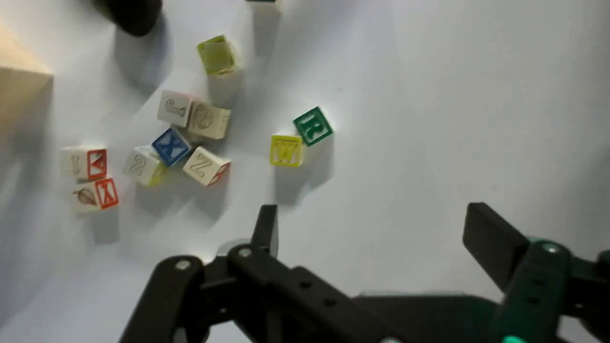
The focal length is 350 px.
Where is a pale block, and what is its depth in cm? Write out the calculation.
Location: (210, 117)
Edges: (190, 116), (227, 125)
Apparent span = sqrt((227 - 190)^2 + (125 - 116)^2) = 38 px
Actual span ≈ 3.6 cm
Distance from the camera = focal length * actual span / apparent span = 350 * 3.6 / 38 = 33.2 cm
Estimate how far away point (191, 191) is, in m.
0.391
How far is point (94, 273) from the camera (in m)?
0.424
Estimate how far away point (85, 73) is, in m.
0.383
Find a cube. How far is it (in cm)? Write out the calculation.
Location: (83, 160)
Edges: (83, 146), (83, 179)
Apparent span = 179 - 146 = 33 px
Actual span ≈ 3.3 cm
Distance from the camera = focal length * actual span / apparent span = 350 * 3.3 / 33 = 35.0 cm
